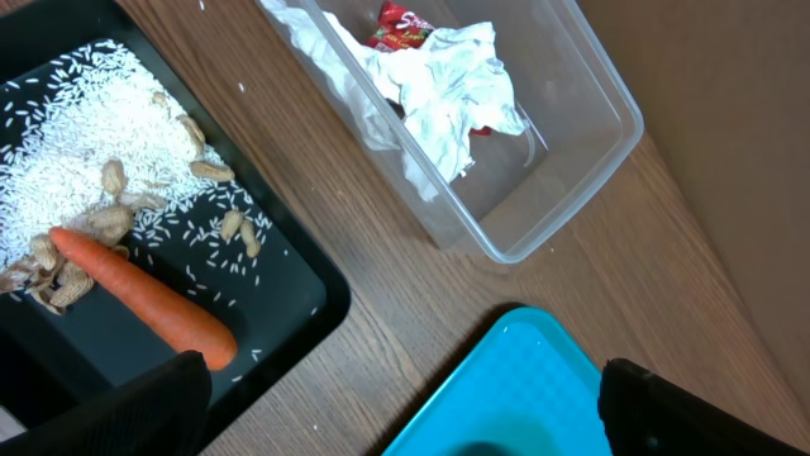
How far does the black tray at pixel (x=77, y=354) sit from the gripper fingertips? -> 27.6 cm
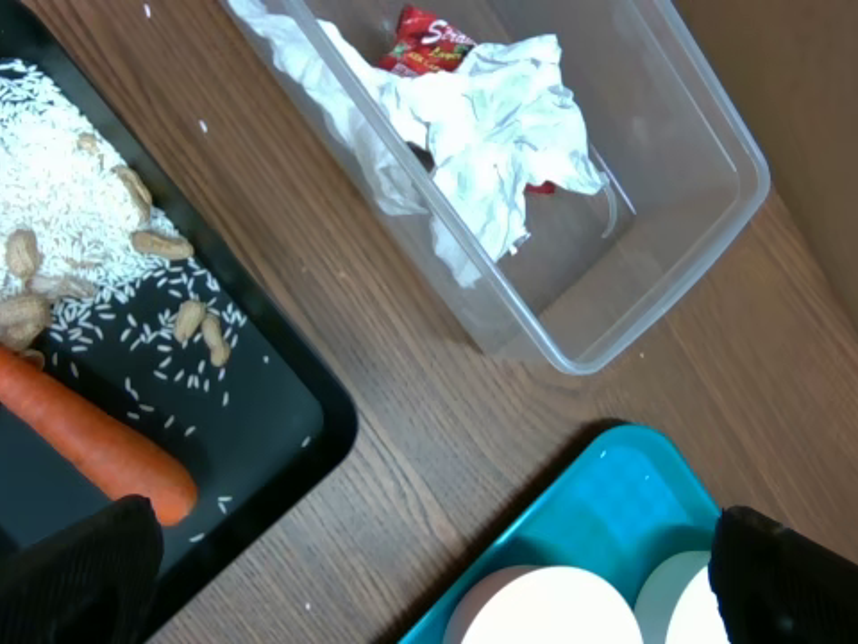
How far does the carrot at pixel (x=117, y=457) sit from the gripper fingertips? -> 22.4 cm
